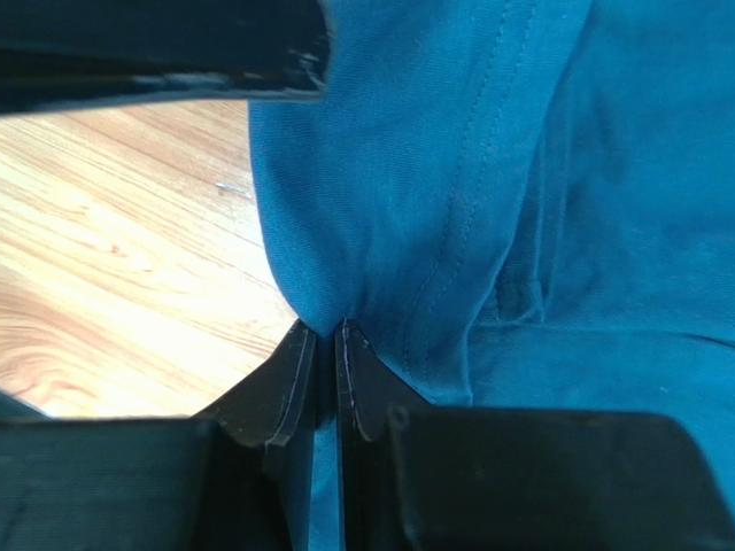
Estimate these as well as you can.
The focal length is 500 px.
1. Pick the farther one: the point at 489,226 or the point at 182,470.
The point at 489,226
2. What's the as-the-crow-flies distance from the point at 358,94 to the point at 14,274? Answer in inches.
Approximately 5.9 inches
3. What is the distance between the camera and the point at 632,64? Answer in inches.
Approximately 5.2 inches
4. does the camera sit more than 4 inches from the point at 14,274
Yes
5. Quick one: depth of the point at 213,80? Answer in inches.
Approximately 2.6 inches
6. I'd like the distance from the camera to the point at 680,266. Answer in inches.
Approximately 5.4 inches
